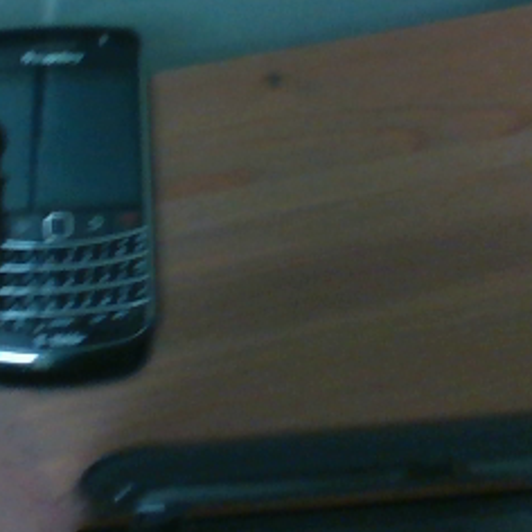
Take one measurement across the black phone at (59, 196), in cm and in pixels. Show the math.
True span ≈ 11.0 cm
Opposite edges: (54, 27), (66, 370)
Span in the image = sqrt((66 - 54)^2 + (370 - 27)^2) = 343 px
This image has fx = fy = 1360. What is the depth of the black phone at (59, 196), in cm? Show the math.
Distance from the camera = focal length * true span / span in the image = 1360 * 11.0 / 343 = 43.6 cm
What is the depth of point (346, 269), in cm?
45.0
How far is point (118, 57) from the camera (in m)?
0.447
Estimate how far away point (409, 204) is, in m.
0.457
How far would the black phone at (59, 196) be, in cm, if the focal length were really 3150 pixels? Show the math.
Distance from the camera = focal length * true span / span in the image = 3150 * 11.0 / 343 = 101.0 cm
